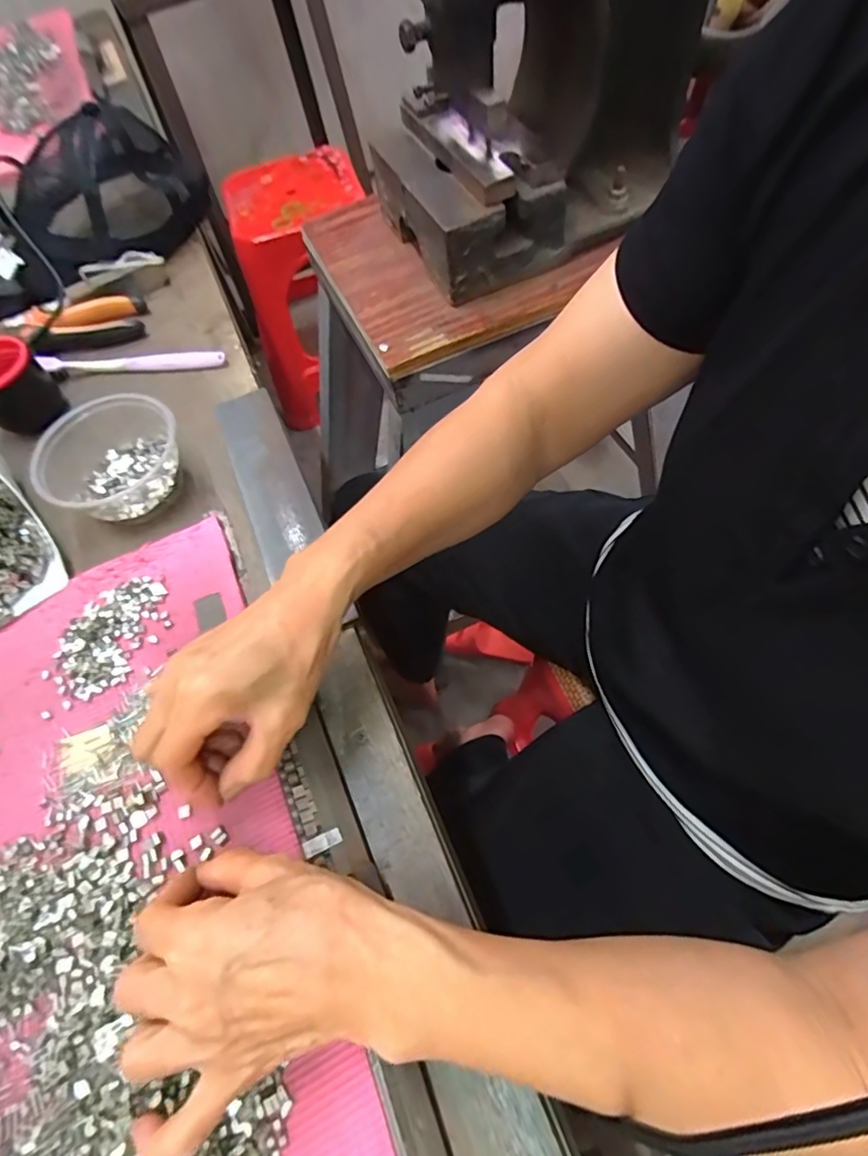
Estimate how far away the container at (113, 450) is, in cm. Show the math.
Edge pixels: (30, 459), (180, 458)
Physical span ≈ 11.7 cm
Apparent span = √((180 - 30)² + (459 - 458)²) = 150 px
Focal length ≈ 560 px
Distance from the camera = focal length × physical span / apparent span = 560 × 11.7 / 150 = 43.7 cm
